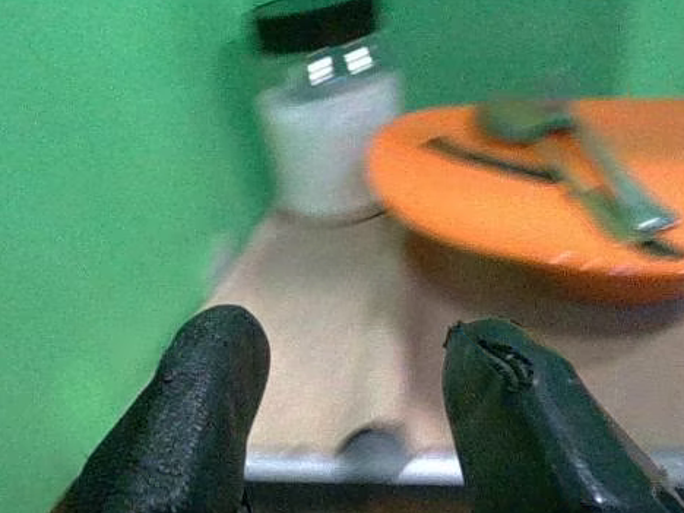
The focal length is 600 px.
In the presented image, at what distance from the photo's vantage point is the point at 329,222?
1.436 feet

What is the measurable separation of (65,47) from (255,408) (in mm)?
255

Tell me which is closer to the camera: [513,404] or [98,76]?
[513,404]

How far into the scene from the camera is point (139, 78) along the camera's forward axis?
1.099ft

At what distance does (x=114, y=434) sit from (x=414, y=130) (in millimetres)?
335

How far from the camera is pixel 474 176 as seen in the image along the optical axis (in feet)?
1.107

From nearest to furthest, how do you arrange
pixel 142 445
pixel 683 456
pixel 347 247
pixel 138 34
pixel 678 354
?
1. pixel 142 445
2. pixel 683 456
3. pixel 678 354
4. pixel 138 34
5. pixel 347 247

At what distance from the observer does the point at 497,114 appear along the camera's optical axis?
377mm

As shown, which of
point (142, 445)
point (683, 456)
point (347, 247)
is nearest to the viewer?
point (142, 445)

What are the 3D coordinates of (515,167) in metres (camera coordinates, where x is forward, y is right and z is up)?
(0.341, 0.096, 0.049)

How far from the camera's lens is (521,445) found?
0.229 ft

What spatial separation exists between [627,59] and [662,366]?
0.282m

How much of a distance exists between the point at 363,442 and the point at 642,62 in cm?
37.3

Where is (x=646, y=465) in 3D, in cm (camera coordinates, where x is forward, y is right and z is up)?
(6.4, 3.2, -2.2)

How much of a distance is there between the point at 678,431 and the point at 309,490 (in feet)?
0.515

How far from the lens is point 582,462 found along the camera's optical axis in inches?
2.44

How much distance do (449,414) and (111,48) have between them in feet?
0.951

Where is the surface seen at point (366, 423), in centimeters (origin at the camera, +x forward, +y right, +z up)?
(27.9, 1.1, -7.8)

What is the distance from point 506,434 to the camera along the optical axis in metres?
0.074

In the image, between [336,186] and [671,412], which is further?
[336,186]

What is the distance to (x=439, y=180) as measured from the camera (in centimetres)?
33.0

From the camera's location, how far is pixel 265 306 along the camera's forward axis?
370 millimetres
